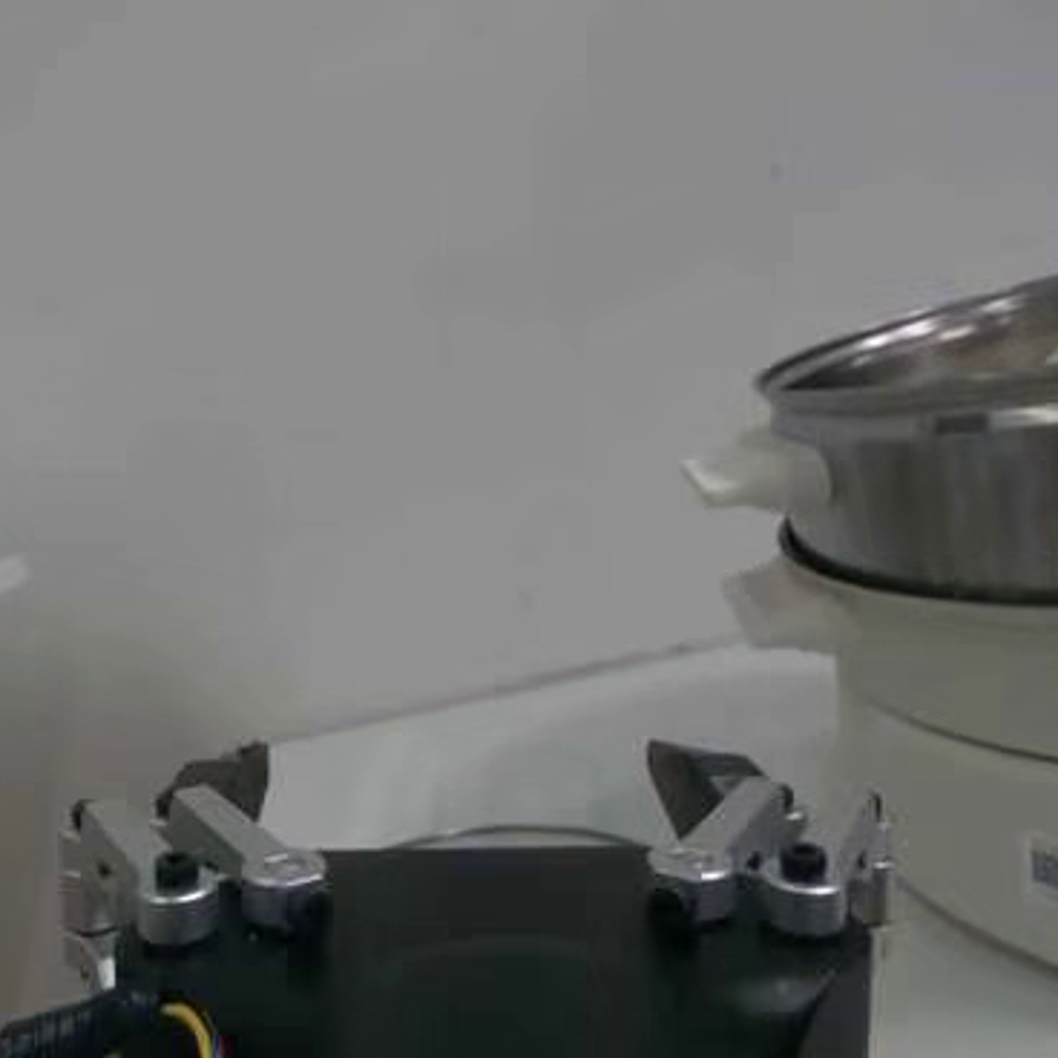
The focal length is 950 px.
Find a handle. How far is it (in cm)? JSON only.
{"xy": [769, 472], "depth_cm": 35.9}
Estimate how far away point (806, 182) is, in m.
0.644
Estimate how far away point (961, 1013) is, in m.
0.329
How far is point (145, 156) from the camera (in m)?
0.701
